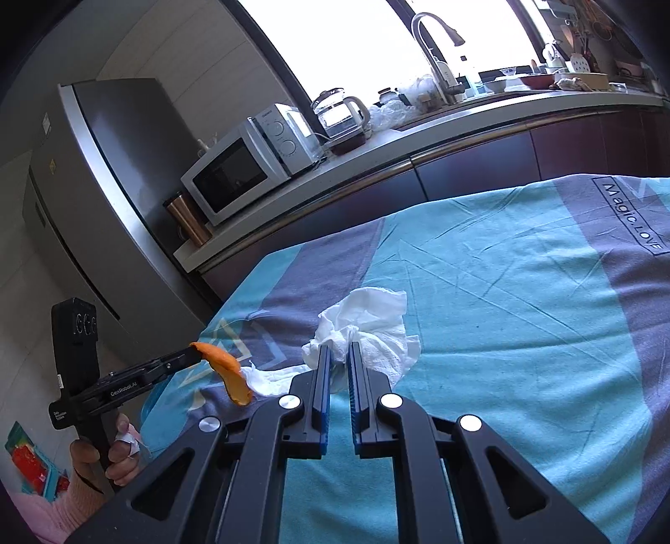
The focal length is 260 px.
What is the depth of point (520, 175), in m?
0.479
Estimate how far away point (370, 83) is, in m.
0.901
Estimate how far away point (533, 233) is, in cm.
20.1
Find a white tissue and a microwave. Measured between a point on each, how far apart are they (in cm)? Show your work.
White tissue: pixel (368, 316), depth ≈ 15.1 cm
Microwave: pixel (275, 144), depth ≈ 69.5 cm
Difference across the image ≈ 51.5 cm
Depth difference = 69.5 - 15.1 = 54.4 cm
Distance = √(difference across the image² + depth difference²) = √(51.5² + 54.4²) = 74.9 cm
